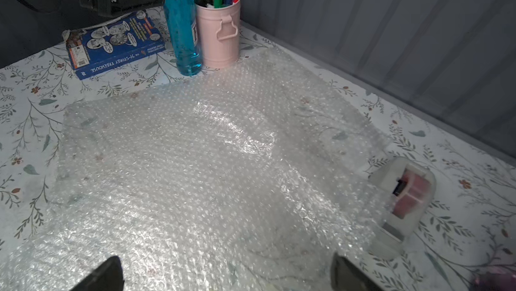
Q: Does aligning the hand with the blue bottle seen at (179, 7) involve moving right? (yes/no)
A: No.
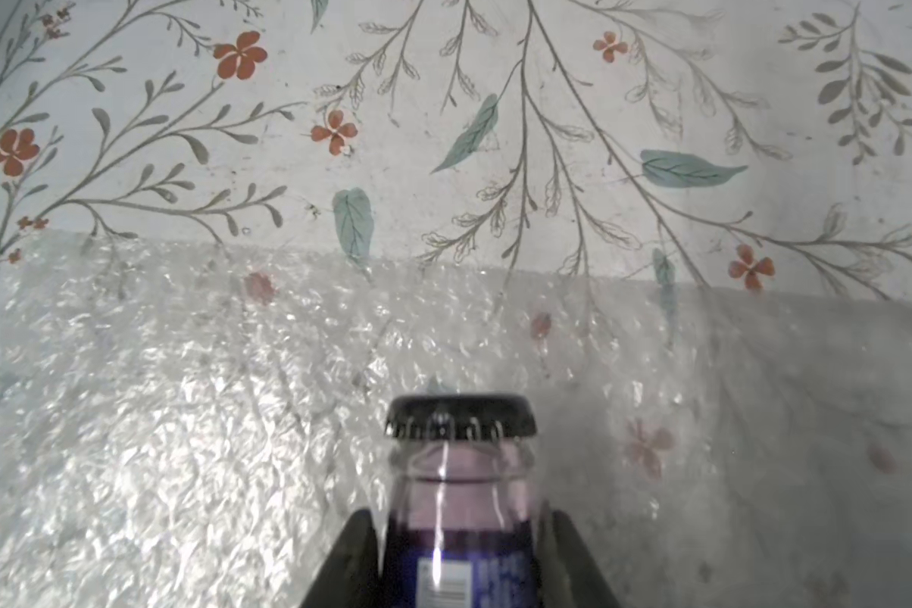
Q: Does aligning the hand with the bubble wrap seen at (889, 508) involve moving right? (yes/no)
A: Yes.
